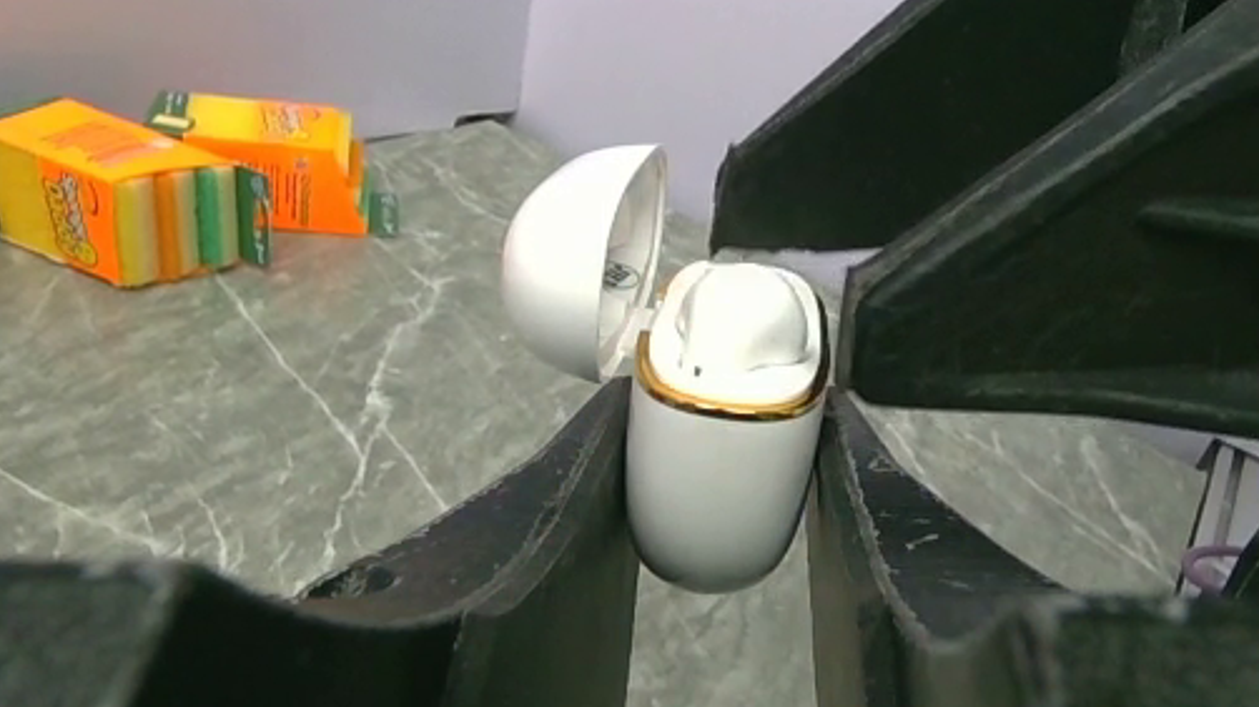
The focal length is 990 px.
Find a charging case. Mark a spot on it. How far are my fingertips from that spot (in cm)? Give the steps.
Where the fingertips would meet: at (732, 406), depth ≈ 14.9 cm
Charging case: at (721, 352), depth ≈ 11.1 cm
Forward = object depth - fingertip depth = 11.1 - 14.9 = -3.8 cm
Right of the fingertips ≈ 0.0 cm
Down from the fingertips ≈ -1.1 cm
Total distance = √(forward² + right² + down²) = √((-3.8)² + 0.0² + (-1.1)²) = 4.0 cm
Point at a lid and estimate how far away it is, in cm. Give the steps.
Pixel: (583, 244)
Edge pixels: (561, 370), (597, 152)
Apparent size = √((597 - 561)² + (370 - 152)²) = 221 px
True size ≈ 3.0 cm
Depth = focal length · true size / apparent size = 990 · 3.0 / 221 = 13.4 cm
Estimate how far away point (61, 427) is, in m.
0.483
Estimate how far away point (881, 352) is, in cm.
10.1
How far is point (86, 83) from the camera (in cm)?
65.8
